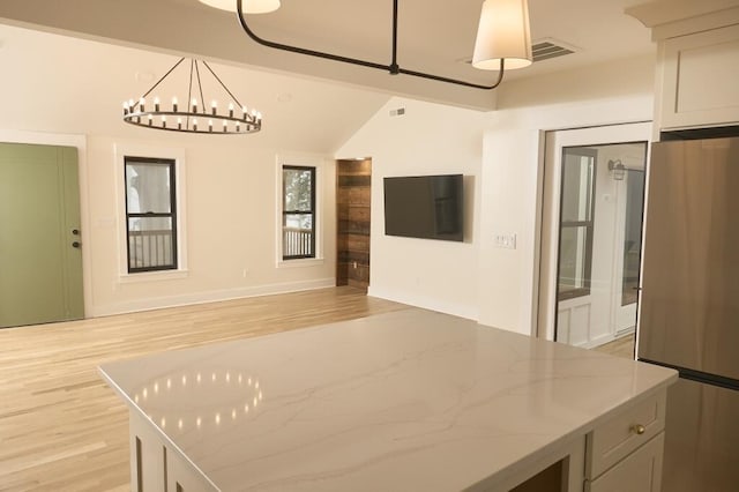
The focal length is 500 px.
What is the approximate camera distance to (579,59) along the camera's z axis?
4.14m

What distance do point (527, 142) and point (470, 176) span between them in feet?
5.39

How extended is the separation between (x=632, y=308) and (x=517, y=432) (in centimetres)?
348

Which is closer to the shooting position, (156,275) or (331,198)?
(156,275)

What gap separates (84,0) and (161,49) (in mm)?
454

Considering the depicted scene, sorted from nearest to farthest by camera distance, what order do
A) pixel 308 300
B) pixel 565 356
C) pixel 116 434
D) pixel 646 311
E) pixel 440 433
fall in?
pixel 440 433 → pixel 565 356 → pixel 646 311 → pixel 116 434 → pixel 308 300

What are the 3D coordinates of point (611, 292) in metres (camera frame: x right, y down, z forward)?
(2.04, 0.39, 4.20)

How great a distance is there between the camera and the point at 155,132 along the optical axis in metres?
6.76

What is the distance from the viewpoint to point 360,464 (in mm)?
1021

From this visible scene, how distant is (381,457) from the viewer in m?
1.05

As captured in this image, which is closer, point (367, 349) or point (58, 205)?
point (367, 349)

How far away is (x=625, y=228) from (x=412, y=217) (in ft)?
11.3

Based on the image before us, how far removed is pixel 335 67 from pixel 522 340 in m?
2.67

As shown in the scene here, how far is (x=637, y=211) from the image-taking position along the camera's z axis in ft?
13.1

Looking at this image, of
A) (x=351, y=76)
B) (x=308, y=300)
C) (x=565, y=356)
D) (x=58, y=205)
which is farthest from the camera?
(x=308, y=300)

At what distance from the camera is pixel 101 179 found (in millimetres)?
6516

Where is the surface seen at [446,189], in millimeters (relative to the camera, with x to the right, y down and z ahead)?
(1028, -750, 6672)

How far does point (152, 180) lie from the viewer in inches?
280

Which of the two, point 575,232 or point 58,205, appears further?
point 58,205

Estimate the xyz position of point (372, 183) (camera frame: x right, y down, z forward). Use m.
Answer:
(0.05, -1.00, 7.95)

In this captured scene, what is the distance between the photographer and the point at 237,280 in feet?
25.8

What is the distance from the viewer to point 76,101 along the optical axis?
18.9ft

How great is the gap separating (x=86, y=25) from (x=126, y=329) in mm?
4053
